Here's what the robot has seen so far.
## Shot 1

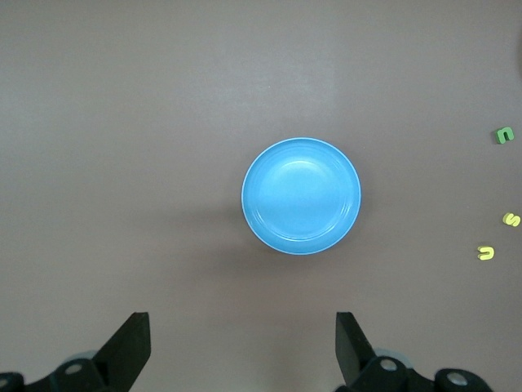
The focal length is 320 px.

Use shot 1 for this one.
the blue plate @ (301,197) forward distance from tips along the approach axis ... 15 inches
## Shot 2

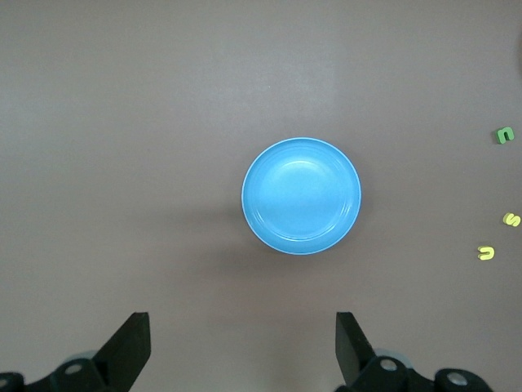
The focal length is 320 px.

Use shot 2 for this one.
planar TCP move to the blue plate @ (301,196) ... right: 3 inches and up: 1 inch
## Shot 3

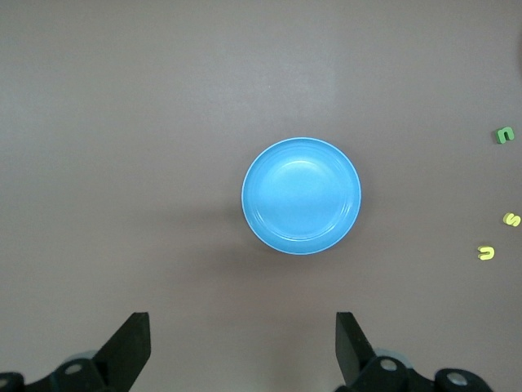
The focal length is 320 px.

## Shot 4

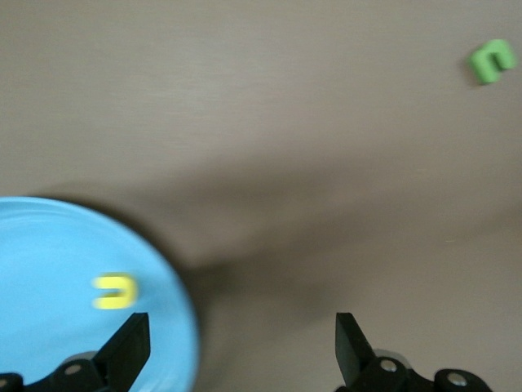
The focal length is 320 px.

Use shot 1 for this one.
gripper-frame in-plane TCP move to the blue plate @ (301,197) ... right: 3 inches and up: 1 inch
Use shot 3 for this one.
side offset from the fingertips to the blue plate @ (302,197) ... right: 3 inches
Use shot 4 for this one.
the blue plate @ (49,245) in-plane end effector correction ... left: 5 inches and up: 1 inch
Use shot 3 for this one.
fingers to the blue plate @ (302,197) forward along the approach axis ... 15 inches
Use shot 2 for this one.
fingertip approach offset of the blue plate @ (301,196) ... 15 inches
